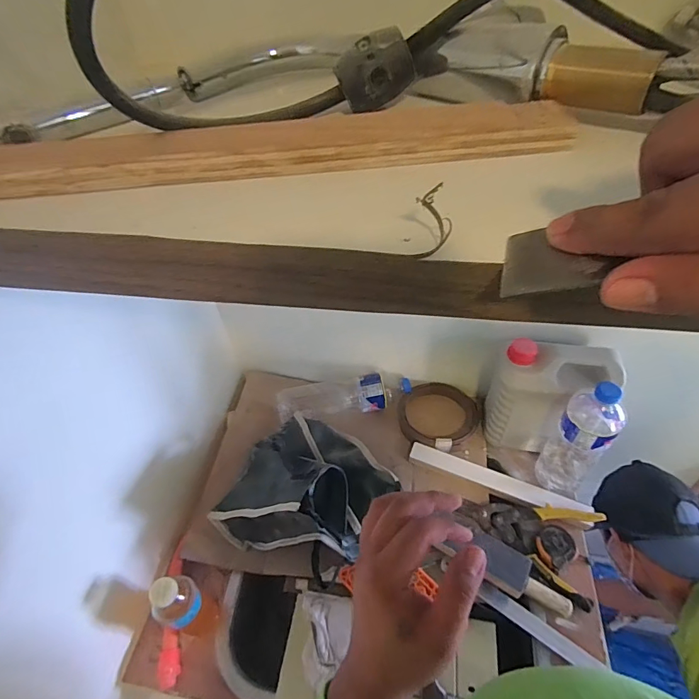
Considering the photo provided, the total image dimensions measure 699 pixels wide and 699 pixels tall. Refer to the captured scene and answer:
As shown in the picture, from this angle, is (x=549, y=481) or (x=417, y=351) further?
(x=417, y=351)

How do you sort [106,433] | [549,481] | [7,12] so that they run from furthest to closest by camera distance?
[549,481], [106,433], [7,12]

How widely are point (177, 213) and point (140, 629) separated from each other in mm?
697

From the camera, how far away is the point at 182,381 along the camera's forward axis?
76.0 cm

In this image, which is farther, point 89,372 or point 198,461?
point 198,461

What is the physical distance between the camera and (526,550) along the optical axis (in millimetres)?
694

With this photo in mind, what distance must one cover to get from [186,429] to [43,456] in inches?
10.95

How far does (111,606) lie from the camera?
58.9 cm

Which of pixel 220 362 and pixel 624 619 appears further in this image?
pixel 624 619

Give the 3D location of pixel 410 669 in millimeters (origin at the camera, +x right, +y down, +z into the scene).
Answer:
(40, 210, 273)

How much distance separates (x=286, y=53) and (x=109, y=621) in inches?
29.09

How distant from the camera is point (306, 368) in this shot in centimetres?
95.3

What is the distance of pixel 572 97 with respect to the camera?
0.881 ft

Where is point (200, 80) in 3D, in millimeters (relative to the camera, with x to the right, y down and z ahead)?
(-130, -235, 362)

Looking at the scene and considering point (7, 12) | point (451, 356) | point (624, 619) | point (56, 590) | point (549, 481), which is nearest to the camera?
point (7, 12)

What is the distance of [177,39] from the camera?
439 millimetres

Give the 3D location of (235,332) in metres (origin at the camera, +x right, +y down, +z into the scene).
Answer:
(-0.243, -0.037, 0.887)

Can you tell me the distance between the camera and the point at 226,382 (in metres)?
0.882

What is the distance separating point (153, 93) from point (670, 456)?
123.6 cm

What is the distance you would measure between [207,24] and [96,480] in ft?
1.893

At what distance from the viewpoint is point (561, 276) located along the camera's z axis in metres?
0.169

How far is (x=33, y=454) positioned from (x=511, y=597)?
659 mm

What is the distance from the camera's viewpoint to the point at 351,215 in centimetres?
23.5
